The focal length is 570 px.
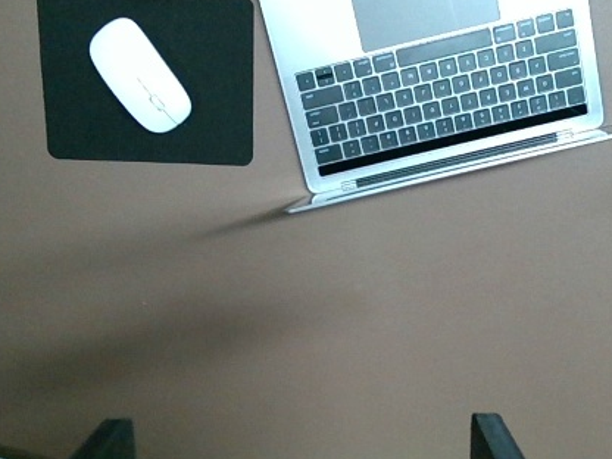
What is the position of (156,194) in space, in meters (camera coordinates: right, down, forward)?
(-0.151, -0.036, 0.590)

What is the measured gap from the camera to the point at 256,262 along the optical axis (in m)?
0.603

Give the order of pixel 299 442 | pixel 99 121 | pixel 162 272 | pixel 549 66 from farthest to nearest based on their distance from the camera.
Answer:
pixel 299 442 > pixel 162 272 > pixel 99 121 > pixel 549 66

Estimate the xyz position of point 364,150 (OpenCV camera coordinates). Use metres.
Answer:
(0.058, -0.078, 0.563)

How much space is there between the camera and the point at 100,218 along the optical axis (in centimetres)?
59.9

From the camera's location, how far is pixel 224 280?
1.999 ft

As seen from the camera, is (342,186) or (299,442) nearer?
(342,186)

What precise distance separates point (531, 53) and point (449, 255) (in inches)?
8.49

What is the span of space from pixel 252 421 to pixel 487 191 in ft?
1.185

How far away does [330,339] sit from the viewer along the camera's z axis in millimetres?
620

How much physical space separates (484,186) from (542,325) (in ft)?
0.555

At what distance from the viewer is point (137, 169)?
58.5 cm

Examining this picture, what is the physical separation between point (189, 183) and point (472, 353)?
1.159 ft

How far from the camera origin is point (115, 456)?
14.2 cm

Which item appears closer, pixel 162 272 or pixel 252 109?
pixel 252 109

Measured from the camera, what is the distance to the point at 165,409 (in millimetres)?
651

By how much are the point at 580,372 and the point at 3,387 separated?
0.639 metres

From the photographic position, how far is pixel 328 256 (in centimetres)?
59.7

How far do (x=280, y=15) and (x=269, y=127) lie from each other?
0.106 m

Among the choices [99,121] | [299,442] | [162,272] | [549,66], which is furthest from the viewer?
[299,442]

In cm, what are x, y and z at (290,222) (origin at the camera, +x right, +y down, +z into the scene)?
(-1.5, -0.7, 59.0)

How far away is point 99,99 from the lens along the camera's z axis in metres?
0.568
